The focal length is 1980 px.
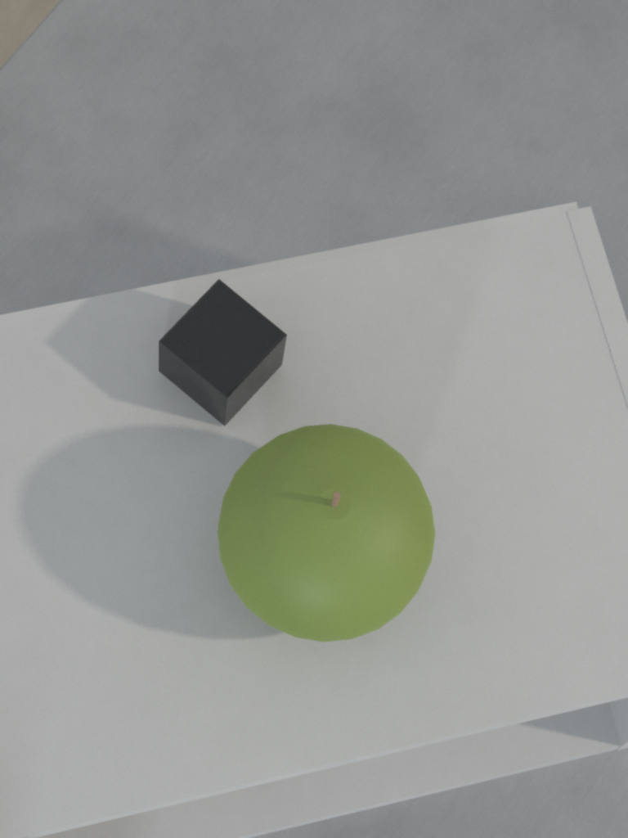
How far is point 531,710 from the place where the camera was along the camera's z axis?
0.746 meters

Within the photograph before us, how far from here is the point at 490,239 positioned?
0.810 metres

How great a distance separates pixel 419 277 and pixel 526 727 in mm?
228

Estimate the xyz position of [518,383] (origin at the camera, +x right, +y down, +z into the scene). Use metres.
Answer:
(0.081, -0.014, 0.790)

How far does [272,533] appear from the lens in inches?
27.23

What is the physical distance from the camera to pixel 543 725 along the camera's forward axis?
902 millimetres

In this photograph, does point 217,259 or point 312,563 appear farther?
point 217,259

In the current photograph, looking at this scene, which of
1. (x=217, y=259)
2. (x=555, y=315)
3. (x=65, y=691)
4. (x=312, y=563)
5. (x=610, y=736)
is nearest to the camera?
(x=312, y=563)

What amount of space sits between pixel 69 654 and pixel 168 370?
0.380 ft

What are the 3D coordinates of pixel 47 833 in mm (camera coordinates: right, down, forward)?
(-98, 151, 724)

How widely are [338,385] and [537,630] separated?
0.124m

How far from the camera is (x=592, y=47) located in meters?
1.034

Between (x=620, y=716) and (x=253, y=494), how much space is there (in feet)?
0.897

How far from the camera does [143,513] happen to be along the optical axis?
0.760 meters

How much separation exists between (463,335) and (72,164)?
0.281 metres

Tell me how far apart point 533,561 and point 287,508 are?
0.122 metres

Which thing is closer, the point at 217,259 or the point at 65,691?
the point at 65,691

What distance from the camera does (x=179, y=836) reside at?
87.4 centimetres

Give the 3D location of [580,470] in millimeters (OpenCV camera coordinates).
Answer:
(105, 20, 780)

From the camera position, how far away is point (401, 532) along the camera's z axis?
696mm

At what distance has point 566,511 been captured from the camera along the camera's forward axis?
77.3cm

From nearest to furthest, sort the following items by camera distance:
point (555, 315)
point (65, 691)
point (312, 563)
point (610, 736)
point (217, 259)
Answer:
point (312, 563), point (65, 691), point (555, 315), point (610, 736), point (217, 259)
